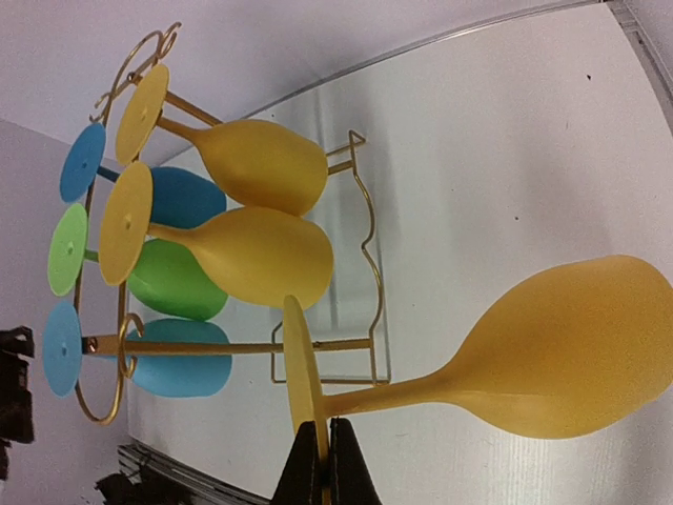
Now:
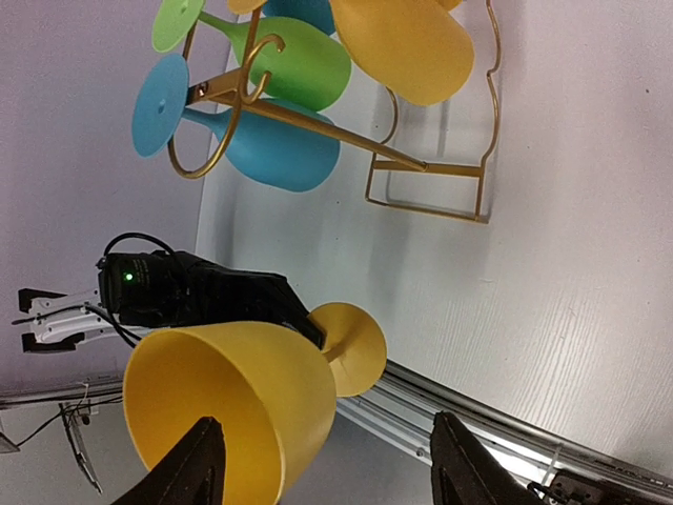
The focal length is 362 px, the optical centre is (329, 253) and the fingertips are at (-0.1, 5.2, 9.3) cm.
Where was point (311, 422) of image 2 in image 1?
out of view
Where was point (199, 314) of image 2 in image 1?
out of view
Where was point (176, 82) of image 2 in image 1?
[71, 329]
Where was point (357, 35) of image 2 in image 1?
[221, 273]
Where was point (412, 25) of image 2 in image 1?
[266, 255]
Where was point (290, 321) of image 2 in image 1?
out of view
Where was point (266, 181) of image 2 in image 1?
[174, 395]
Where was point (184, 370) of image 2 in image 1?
out of view
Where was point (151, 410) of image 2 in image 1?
out of view
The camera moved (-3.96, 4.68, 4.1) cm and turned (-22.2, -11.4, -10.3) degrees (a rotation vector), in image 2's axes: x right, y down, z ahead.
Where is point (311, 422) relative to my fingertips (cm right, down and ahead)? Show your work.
In image 1: out of view, so can't triangulate
Estimated depth ≈ 13.1 cm
Right of the camera ≈ -0.7 cm
Down from the camera ≈ 6.6 cm
Offset = (right, down, depth) − fingertips = (-0.7, 6.6, 13.1) − (-0.1, 5.2, 9.3) = (-0.6, 1.4, 3.8) cm
Is that point where the fingertips would close? no
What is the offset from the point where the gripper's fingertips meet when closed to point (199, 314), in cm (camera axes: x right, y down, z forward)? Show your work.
In image 1: out of view, so can't triangulate
Estimated depth ≈ 29.2 cm
Right of the camera ≈ -11.1 cm
Down from the camera ≈ 5.2 cm
Offset = (right, down, depth) − fingertips = (-11.1, 5.2, 29.2) − (-0.1, 5.2, 9.3) = (-11.0, 0.0, 19.9) cm
Is that point where the fingertips would close? no
